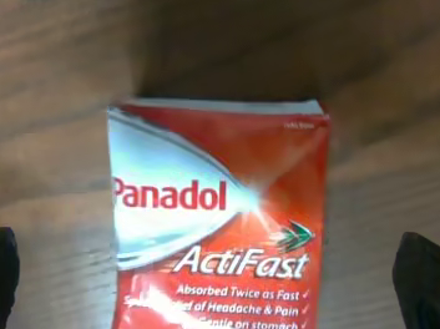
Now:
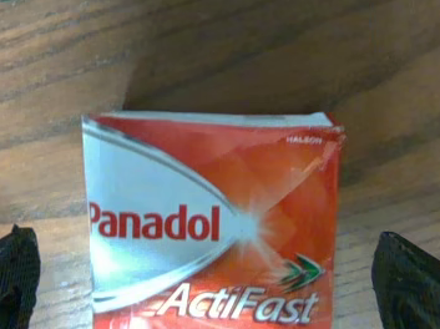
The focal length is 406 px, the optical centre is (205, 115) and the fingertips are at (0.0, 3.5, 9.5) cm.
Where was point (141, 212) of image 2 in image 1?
[159, 186]
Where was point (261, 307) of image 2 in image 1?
[260, 265]
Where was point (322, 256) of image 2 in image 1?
[312, 222]
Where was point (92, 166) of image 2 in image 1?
[117, 147]
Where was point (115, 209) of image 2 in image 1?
[137, 184]
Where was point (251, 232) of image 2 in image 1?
[253, 202]
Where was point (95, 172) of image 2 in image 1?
[119, 152]
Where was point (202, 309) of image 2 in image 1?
[211, 267]
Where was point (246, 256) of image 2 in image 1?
[248, 222]
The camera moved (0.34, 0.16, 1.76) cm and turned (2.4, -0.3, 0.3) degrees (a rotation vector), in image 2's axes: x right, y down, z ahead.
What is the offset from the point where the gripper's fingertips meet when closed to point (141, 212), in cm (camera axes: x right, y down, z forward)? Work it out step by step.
Same point in image 1: (159, 186)
Lens distortion: small
Without the rotation = (159, 186) rotated by (-2.4, 0.3, -0.3) degrees = (161, 204)
Shift in x = 161 - 141 = 20 px
Pixels from centre = 161 - 205 = -44 px
Depth = (focal length * move right - pixels from centre * move ahead) / shift = (406 * 0.34 - (-44) * 1.76) / 20 = (138.04 - (-77.44)) / 20 = 215.48 / 20 = 10.8 cm
Right of the camera = (x - centre x) * depth / focal length = (141 - 205) * 10.8 / 406 = -1.7 cm
Down from the camera = (y - centre y) * depth / focal length = (212 - 115) * 10.8 / 406 = 2.6 cm
From the fingertips = (right, down, depth) - fingertips = (-1.7, 2.6, 10.8) - (0.0, 3.5, 9.5) = (-1.7, -0.9, 1.3) cm
Between the fingers? no
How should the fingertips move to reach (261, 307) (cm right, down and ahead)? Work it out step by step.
Same point in image 1: (260, 265)
Lens distortion: small
Without the rotation = (260, 265) rotated by (-2.4, 0.3, -0.3) degrees = (264, 284)
Shift in y = 284 - 307 = -23 px
Pixels from centre = 284 - 115 = 169 px
Depth = (focal length * move down - pixels from centre * move ahead) / shift = (406 * 0.16 - 169 * 1.76) / (-23) = (64.96 - 297.44) / (-23) = -232.48 / (-23) = 10.1 cm
Right of the camera = (x - centre x) * depth / focal length = (261 - 205) * 10.1 / 406 = 1.4 cm
Down from the camera = (y - centre y) * depth / focal length = (307 - 115) * 10.1 / 406 = 4.8 cm
From the fingertips = (right, down, depth) - fingertips = (1.4, 4.8, 10.1) - (0.0, 3.5, 9.5) = (1.4, 1.3, 0.6) cm
Between the fingers? maybe
